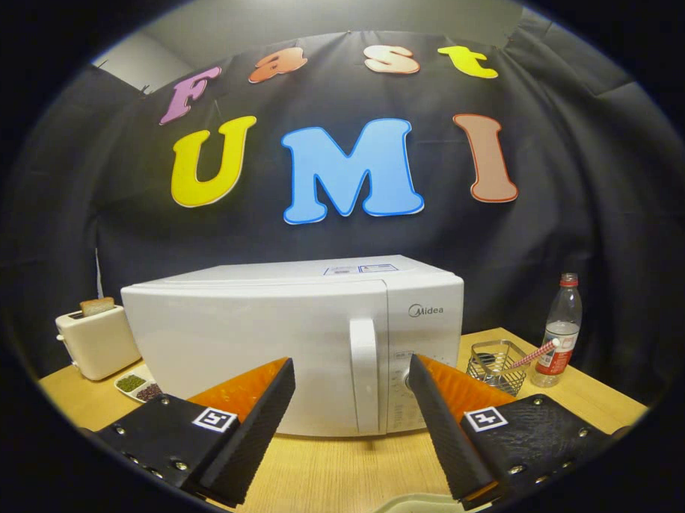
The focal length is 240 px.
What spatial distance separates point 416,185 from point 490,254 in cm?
25.3

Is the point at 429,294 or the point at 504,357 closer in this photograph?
the point at 429,294

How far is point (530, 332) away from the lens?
1.594 ft

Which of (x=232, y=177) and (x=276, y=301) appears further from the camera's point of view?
(x=232, y=177)

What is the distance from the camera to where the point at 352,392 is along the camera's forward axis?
0.653 ft

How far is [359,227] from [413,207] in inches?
5.23

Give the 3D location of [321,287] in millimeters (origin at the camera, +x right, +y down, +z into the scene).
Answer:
(-17, 29, 199)

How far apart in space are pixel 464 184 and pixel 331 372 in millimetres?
532

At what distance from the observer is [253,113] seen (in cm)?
58.3

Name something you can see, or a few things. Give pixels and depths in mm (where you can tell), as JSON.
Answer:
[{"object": "wooden table", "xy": [333, 470]}, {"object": "cream toaster", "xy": [96, 340]}, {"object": "control panel", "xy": [401, 403], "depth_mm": 200}, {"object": "microwave", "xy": [259, 336], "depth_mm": 197}, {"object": "clear plastic bottle", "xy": [561, 333]}, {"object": "small divided dish", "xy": [137, 387]}]

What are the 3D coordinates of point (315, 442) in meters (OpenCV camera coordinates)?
(-0.039, 0.264, 0.217)

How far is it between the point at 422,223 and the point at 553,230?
0.37 metres

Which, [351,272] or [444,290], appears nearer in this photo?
[444,290]

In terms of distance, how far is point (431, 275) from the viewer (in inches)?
8.36

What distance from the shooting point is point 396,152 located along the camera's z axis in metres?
0.53

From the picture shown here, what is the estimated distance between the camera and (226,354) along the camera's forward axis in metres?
0.20

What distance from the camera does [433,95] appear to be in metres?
0.52

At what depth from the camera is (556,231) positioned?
45.6cm
